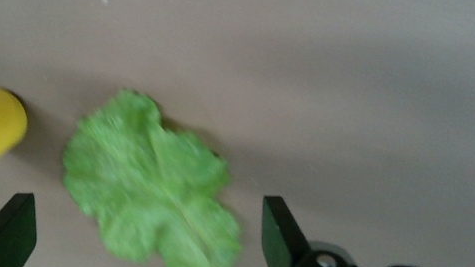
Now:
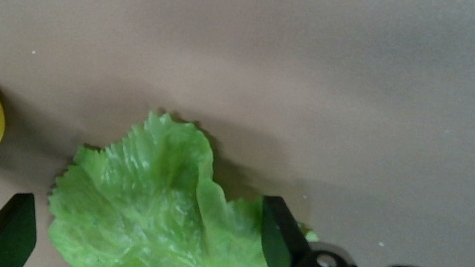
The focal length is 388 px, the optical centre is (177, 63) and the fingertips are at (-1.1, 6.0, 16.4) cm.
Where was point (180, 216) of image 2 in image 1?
[143, 154]
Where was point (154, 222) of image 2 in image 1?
[128, 160]
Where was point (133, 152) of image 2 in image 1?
[112, 113]
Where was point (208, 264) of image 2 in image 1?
[162, 185]
